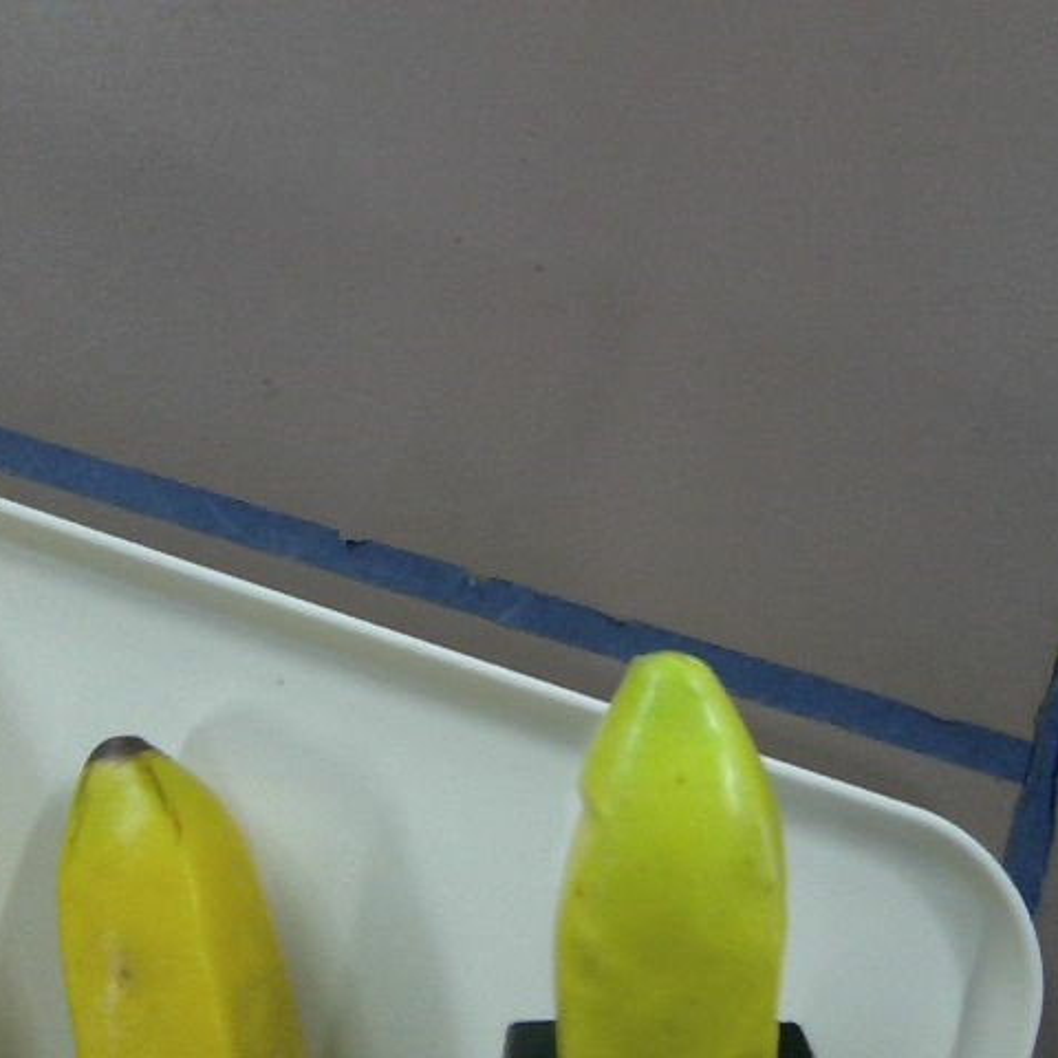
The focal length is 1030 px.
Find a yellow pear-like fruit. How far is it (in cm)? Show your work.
Location: (668, 926)
Opposite edges: (569, 855), (781, 855)
Apparent size = 781 - 569 = 212 px
Actual size ≈ 2.8 cm
Depth = focal length * actual size / apparent size = 1030 * 2.8 / 212 = 13.6 cm
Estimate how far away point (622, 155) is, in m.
0.259
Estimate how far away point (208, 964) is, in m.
0.188
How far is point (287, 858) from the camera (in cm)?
22.7
